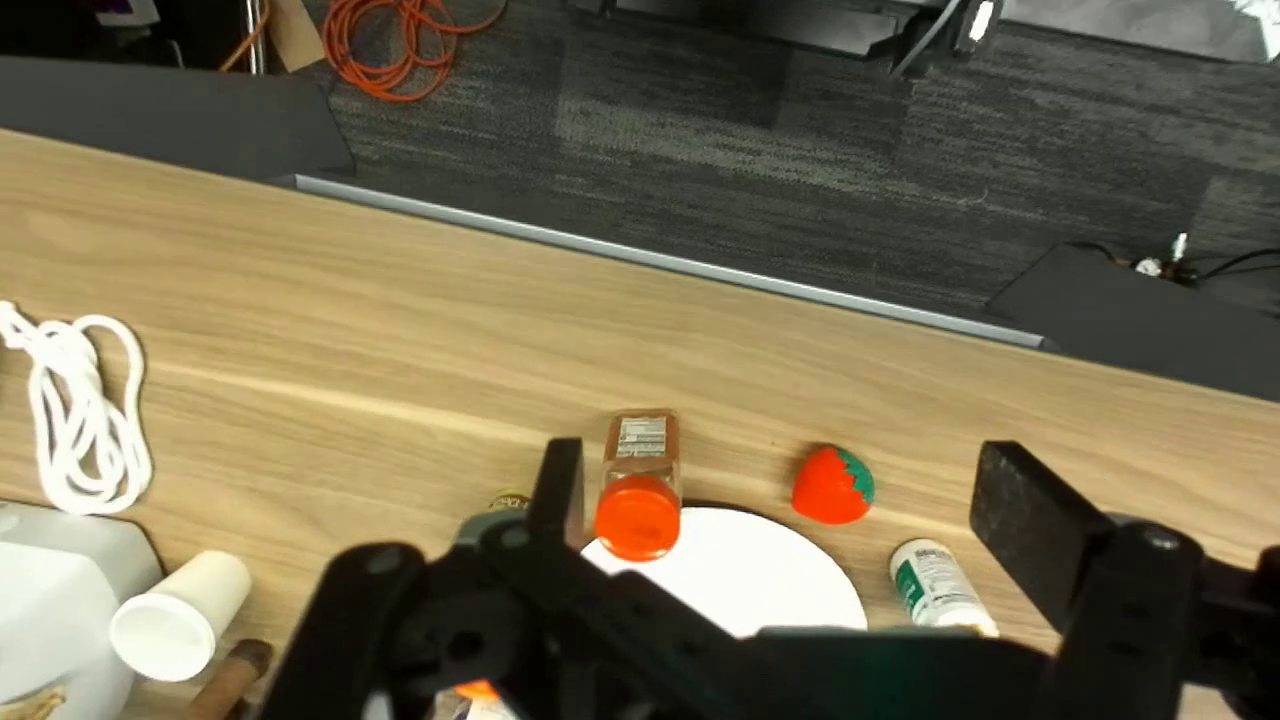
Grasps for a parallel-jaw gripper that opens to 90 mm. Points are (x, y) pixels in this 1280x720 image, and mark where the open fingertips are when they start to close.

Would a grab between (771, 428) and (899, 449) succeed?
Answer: No

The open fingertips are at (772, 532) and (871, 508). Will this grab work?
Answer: No

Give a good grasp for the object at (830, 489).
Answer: [[771, 497], [882, 458]]

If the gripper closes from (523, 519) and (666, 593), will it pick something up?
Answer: No

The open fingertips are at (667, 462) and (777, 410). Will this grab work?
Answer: No

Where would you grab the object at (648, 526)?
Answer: [[583, 497], [701, 497]]

